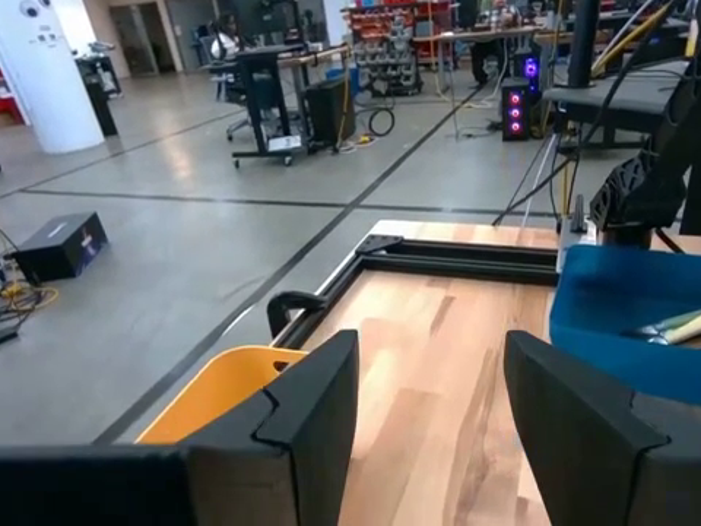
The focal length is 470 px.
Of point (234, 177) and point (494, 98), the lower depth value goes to point (234, 177).
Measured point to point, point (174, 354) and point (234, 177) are 8 ft apart.
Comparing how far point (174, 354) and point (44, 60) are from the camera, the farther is point (44, 60).
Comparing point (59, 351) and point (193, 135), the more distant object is point (193, 135).
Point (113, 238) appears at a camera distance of 11 ft.
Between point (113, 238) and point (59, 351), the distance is 4 ft.
